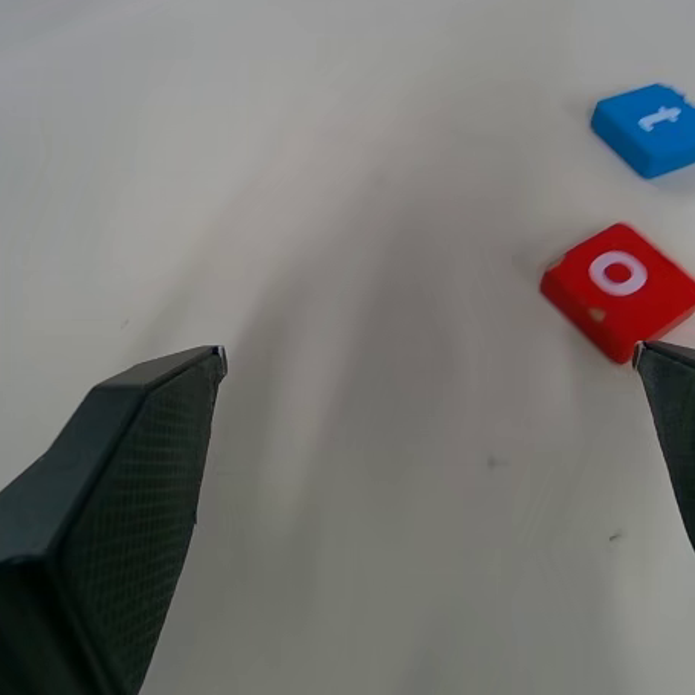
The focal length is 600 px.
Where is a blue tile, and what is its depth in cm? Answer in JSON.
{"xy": [652, 129], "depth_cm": 19.2}
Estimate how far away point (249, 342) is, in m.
0.155
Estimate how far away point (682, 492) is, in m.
0.090
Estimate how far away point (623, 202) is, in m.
0.190
